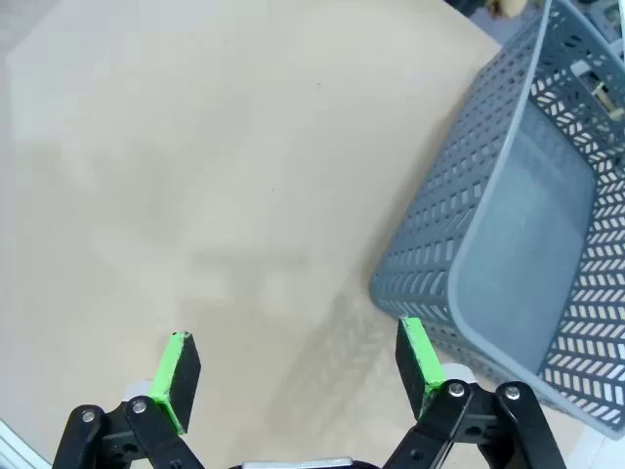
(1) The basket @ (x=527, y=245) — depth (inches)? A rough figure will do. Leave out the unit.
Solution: 11
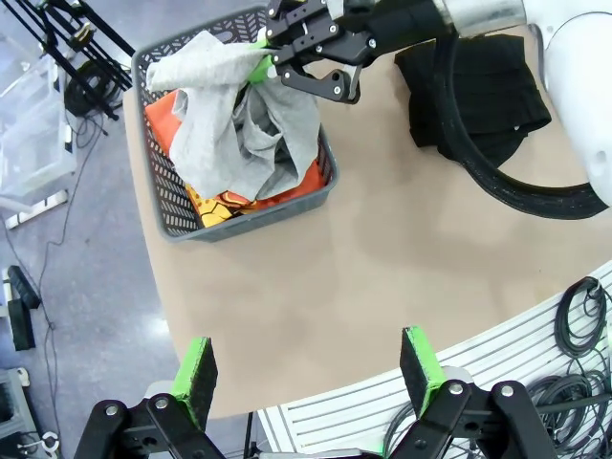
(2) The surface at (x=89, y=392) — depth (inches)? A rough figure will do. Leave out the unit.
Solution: 54
